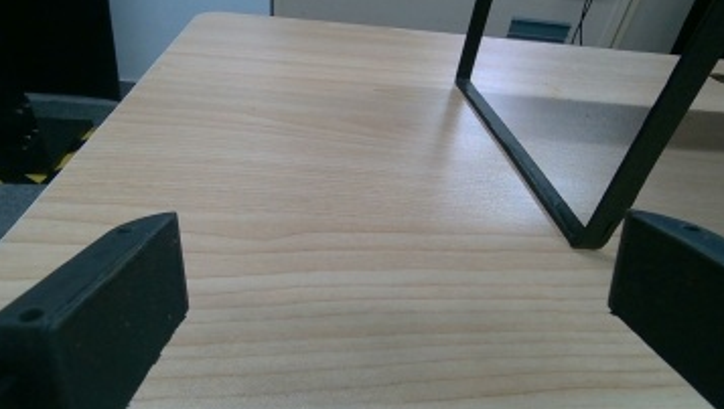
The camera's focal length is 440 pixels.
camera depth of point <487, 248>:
0.240 m
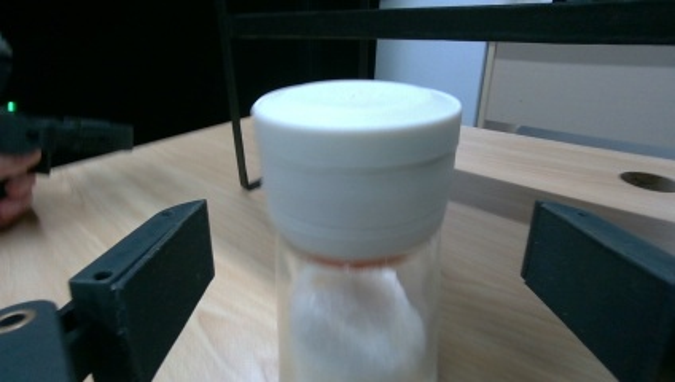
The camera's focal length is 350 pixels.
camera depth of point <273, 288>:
0.259 m
